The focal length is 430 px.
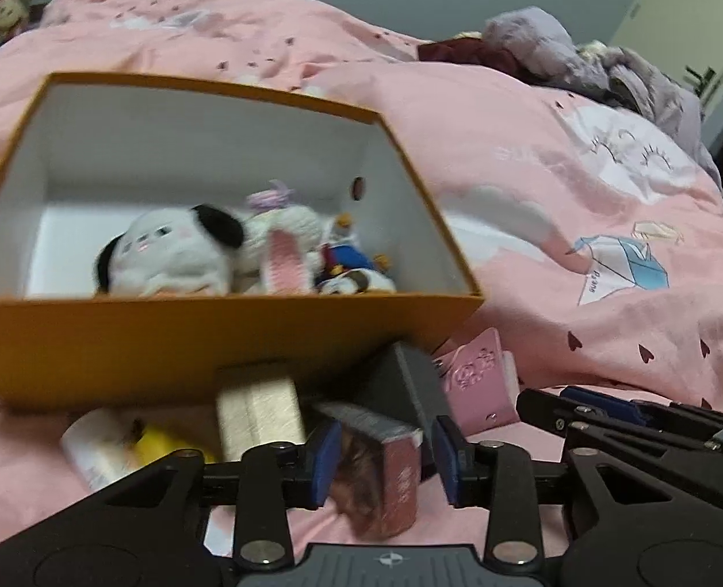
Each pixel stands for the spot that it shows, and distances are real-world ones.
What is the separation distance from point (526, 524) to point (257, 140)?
0.361 meters

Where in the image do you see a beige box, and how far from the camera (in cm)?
(259, 410), 21.7 cm

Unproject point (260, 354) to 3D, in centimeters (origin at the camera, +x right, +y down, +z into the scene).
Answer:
(-5.6, 3.3, 23.1)

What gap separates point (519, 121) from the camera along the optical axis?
0.412 meters

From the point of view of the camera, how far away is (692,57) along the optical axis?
149.4cm

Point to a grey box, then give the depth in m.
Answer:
(400,384), 0.247 m

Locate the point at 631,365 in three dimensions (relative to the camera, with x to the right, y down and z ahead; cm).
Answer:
(19.5, 5.0, 26.5)

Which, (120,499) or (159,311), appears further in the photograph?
(159,311)

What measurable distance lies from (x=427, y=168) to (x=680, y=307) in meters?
0.254

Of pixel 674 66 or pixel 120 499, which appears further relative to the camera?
pixel 674 66

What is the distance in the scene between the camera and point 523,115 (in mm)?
425

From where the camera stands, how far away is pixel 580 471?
0.264 ft

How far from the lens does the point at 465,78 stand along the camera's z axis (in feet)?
1.577

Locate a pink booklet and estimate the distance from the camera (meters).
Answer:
(474, 384), 0.271 meters

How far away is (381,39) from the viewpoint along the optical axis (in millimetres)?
772

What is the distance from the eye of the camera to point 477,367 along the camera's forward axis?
0.281m

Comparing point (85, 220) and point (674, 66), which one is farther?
point (674, 66)

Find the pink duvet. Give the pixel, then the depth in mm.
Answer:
[561,200], 373 mm

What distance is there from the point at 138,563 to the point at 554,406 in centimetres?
17.7

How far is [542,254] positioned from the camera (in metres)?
0.363

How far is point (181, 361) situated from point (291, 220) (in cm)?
12.3

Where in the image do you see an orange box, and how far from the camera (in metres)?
[204, 338], 0.201 metres

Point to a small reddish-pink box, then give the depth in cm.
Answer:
(388,476), 19.9 cm
